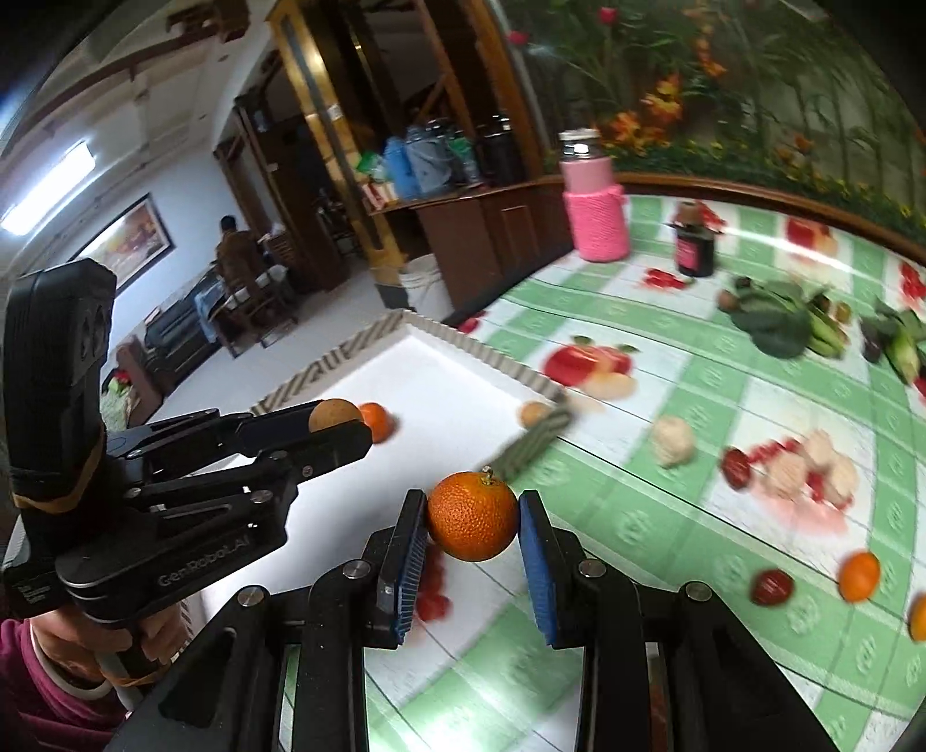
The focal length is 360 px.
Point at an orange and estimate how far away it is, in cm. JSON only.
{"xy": [474, 515], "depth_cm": 10.5}
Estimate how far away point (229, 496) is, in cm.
9.2
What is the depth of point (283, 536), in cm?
9.5
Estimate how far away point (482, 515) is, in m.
0.105
